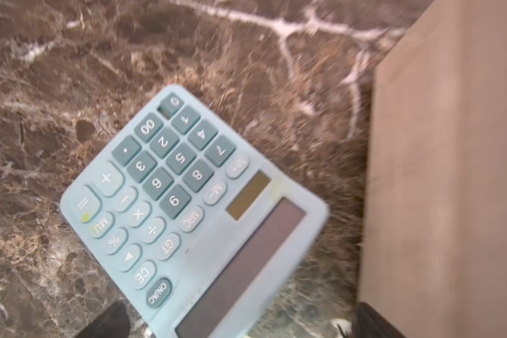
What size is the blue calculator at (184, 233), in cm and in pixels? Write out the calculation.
Physical size ≈ 13.6 cm
Edges: (97, 155), (267, 307)
Apparent size = √((267 - 97)² + (307 - 155)²) = 228 px
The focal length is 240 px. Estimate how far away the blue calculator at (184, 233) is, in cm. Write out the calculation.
Depth = focal length · physical size / apparent size = 240 · 13.6 / 228 = 14.3 cm
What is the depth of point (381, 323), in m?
0.08
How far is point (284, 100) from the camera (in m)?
0.19
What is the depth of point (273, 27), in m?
0.20
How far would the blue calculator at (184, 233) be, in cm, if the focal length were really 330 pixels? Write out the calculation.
Depth = focal length · physical size / apparent size = 330 · 13.6 / 228 = 19.7 cm
